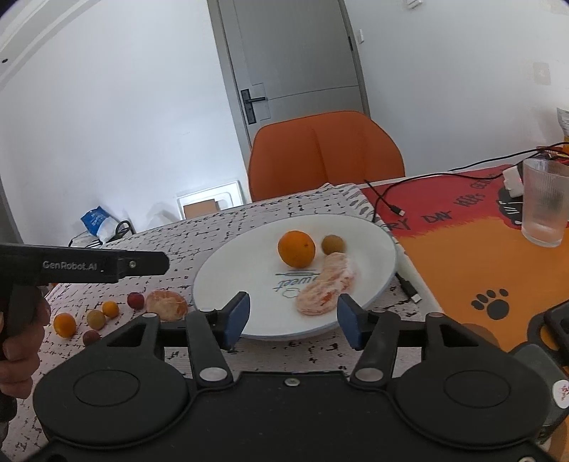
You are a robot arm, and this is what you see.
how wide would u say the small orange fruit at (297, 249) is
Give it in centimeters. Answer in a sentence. The small orange fruit at (297, 249) has a width of 4.4 cm.
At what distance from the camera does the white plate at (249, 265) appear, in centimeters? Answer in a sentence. The camera sees the white plate at (249, 265) at a depth of 31.9 cm.
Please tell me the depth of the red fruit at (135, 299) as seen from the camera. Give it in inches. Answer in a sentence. The z-distance from the camera to the red fruit at (135, 299) is 11.5 in.
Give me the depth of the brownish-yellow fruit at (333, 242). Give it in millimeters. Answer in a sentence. The camera sees the brownish-yellow fruit at (333, 242) at a depth of 301 mm.
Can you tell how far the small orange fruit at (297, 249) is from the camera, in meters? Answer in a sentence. From the lens, the small orange fruit at (297, 249) is about 0.291 m away.
